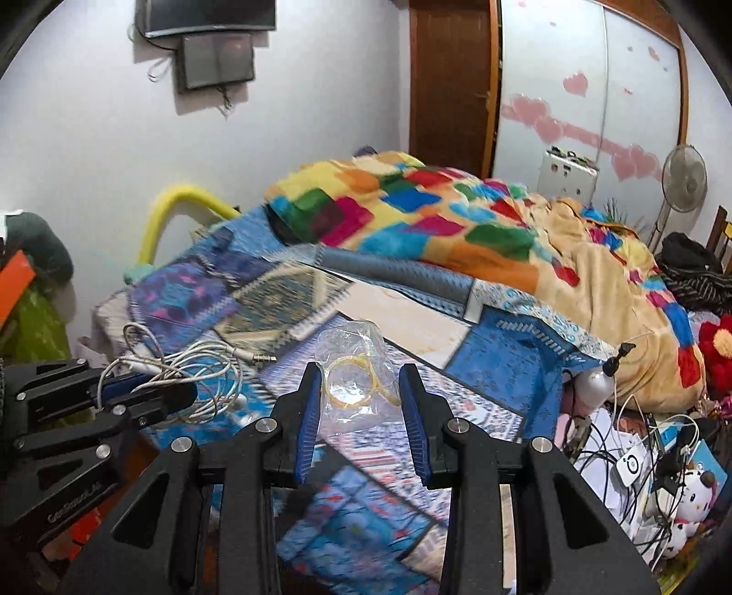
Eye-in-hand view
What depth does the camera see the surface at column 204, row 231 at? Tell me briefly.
Approximately 48.7 in.

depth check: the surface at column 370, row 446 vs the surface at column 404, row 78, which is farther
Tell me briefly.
The surface at column 404, row 78 lies farther out.

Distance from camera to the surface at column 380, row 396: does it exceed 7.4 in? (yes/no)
No.

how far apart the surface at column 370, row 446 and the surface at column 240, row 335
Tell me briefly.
About 10.6 in apart.

